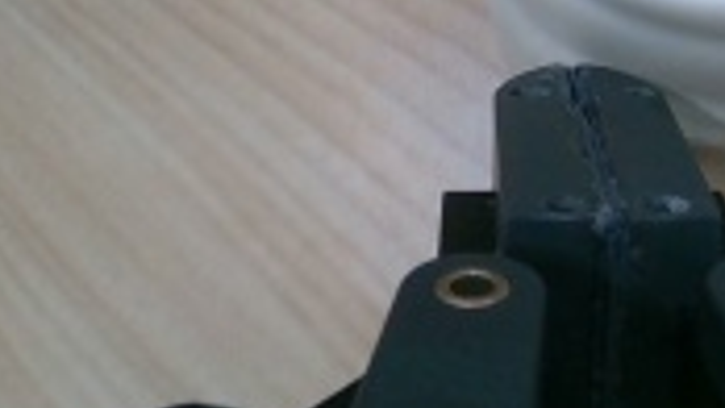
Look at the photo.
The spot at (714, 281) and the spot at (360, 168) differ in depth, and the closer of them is the spot at (714, 281).
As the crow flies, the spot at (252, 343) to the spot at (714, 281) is 10.1 cm.
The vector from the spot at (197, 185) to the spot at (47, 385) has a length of 4.2 cm.
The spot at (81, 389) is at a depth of 16.8 cm.
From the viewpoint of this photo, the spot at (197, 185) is 17.7 cm away.
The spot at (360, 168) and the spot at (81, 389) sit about 6.1 cm from each other.
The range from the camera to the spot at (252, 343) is 16.0 cm.
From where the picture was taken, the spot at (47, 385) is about 17.1 cm away.
